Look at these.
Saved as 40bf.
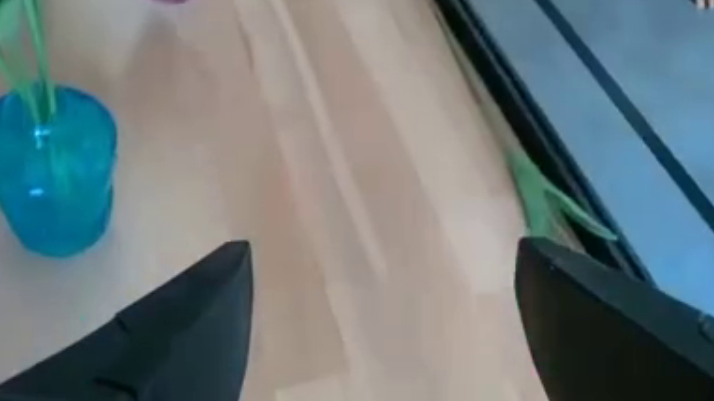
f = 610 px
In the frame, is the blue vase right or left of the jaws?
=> left
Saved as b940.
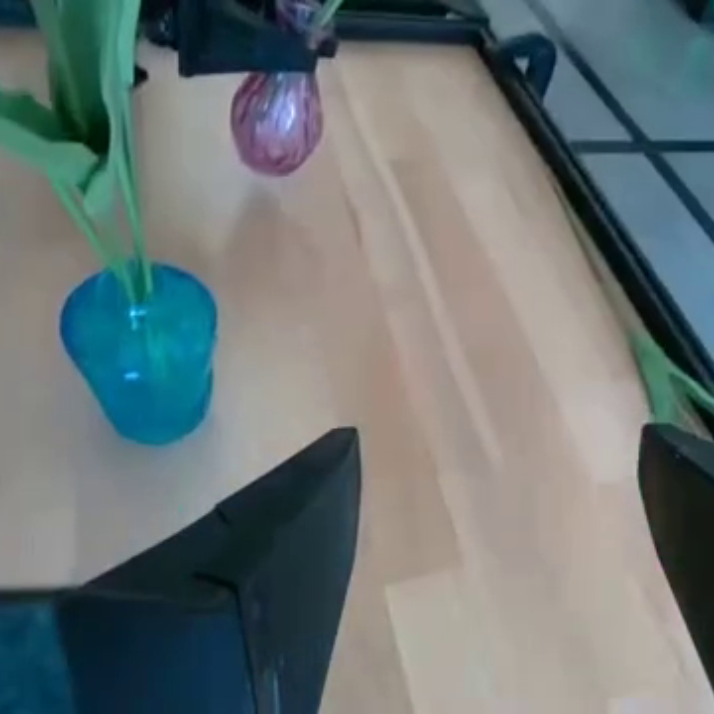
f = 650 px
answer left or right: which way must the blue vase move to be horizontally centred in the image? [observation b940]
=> right
